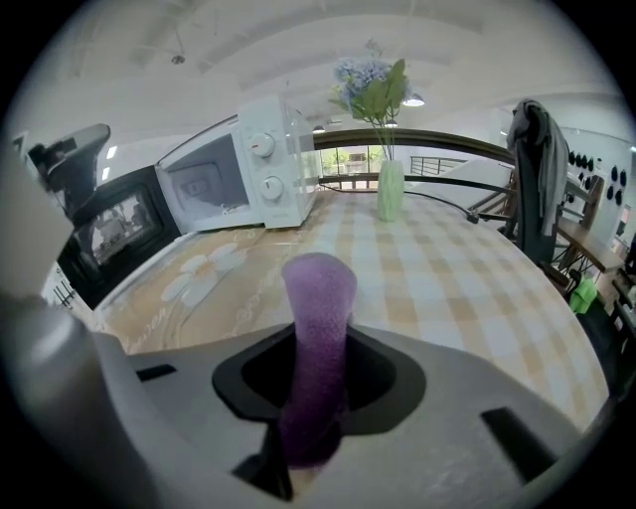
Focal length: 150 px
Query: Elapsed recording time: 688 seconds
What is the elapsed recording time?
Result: The elapsed recording time is 688 seconds.
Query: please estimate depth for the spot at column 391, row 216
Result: 11.5 inches
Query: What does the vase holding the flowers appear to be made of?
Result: The vase appears to be made of pale green glass or translucent plastic.
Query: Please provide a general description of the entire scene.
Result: The photo shows a table covered with a checked cloth, on which stand a microwave and a vase of flowers. A purple, soft-looking item is in the foreground near the gripper. Behind the table are a railing, windows, a garment draped over what seems to be a chair, and a bright interior with a pale ceiling.
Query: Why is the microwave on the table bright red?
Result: The microwave is white, not red.
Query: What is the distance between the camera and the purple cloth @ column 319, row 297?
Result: 3.6 inches
